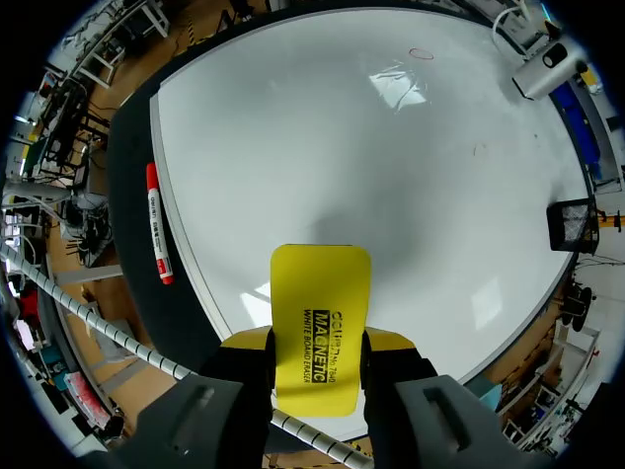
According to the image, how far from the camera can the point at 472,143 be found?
17.4cm

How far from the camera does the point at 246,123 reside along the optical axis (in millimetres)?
187

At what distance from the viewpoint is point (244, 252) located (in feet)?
0.599

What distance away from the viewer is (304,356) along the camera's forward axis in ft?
0.294

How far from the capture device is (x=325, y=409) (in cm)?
8.6

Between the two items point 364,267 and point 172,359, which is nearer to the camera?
point 364,267

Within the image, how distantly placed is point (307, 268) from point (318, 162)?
119 mm

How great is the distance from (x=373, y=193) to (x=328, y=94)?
0.118 meters

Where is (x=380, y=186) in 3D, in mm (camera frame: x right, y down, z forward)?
(62, -44, 179)

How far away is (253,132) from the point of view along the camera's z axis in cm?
18.6

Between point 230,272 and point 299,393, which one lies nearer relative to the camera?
point 299,393

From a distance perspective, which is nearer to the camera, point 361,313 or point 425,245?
point 361,313

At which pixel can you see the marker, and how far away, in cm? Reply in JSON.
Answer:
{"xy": [156, 226], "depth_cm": 18.5}

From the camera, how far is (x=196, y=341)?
188 mm

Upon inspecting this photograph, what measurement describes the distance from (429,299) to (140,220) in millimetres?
342

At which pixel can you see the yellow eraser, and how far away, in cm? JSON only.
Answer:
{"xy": [322, 325], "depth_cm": 9.2}

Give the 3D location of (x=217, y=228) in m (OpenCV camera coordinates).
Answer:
(-0.091, -0.006, 0.185)

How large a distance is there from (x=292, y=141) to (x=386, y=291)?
0.540 ft

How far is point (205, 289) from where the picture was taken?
184 millimetres
